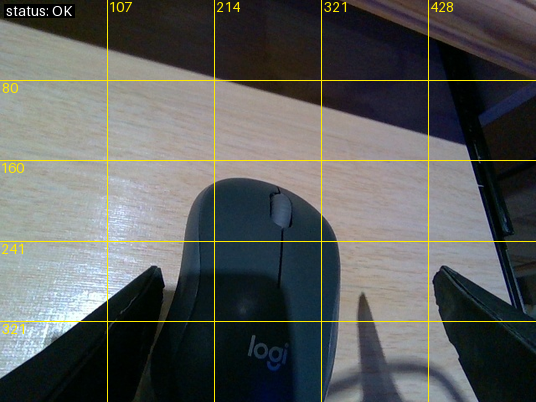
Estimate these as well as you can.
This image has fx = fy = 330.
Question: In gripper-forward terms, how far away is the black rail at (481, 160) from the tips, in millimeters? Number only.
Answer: 126

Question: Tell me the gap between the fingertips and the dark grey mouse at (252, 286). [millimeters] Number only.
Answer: 15

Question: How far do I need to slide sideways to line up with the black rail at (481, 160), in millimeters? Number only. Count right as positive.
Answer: 131

